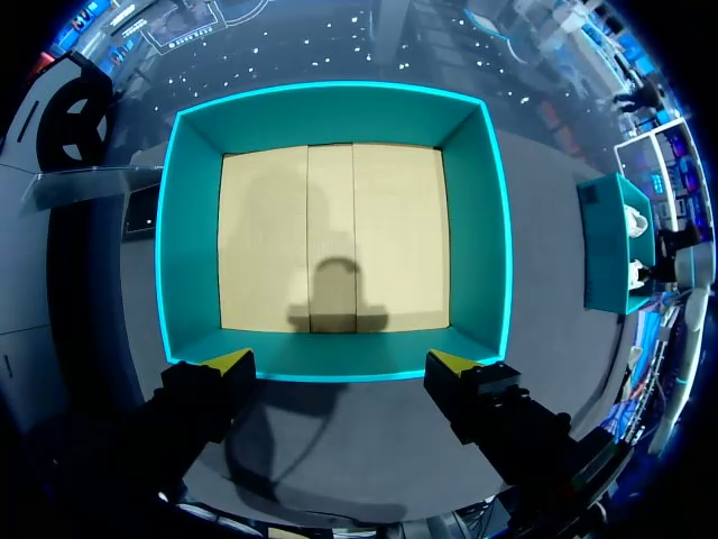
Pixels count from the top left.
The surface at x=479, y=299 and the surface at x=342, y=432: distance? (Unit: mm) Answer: Straight line: 312 mm.
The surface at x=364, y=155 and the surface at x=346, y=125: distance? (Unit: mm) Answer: Straight line: 62 mm.
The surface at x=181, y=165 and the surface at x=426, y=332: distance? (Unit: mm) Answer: Straight line: 396 mm.
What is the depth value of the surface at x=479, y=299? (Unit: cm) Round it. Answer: Close to 26 cm.
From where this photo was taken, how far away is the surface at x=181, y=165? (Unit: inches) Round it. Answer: About 8 in.
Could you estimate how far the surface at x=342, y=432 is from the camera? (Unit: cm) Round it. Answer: It's about 34 cm away.
